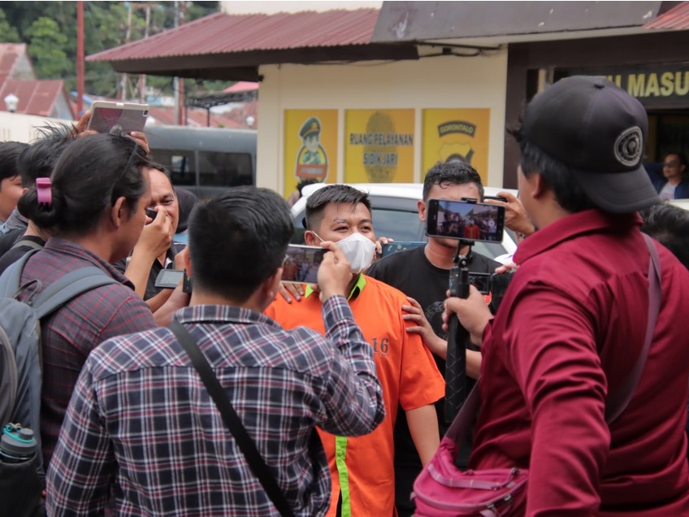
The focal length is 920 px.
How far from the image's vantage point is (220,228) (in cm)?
208

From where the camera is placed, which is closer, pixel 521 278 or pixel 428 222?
pixel 521 278

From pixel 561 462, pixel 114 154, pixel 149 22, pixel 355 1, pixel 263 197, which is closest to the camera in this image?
pixel 561 462

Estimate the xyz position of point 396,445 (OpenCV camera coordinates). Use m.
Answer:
(0.19, 0.69, 3.42)

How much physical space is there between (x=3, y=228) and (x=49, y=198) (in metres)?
1.98

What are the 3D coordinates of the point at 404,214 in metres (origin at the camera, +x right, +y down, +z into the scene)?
(0.46, -0.34, 7.18)

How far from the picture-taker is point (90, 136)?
8.75 ft

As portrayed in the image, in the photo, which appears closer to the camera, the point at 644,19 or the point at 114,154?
the point at 114,154

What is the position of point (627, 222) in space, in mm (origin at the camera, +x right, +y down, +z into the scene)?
(640, -82, 2093)

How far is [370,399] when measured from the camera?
220cm

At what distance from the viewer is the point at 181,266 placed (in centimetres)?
317

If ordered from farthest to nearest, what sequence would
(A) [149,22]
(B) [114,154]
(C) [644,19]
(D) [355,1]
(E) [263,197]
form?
(A) [149,22]
(D) [355,1]
(C) [644,19]
(B) [114,154]
(E) [263,197]

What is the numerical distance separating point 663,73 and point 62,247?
9.59 metres

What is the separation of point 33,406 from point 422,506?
39.6 inches

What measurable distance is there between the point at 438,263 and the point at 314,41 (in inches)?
351

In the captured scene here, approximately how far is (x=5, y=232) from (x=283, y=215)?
227 centimetres

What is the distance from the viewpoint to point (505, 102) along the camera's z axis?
39.3 ft

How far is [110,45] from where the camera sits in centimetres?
5403

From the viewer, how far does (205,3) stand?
159 ft

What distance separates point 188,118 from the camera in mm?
47076

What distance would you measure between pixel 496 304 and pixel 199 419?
102 centimetres

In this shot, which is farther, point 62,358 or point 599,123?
point 62,358

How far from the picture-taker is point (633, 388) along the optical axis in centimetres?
197
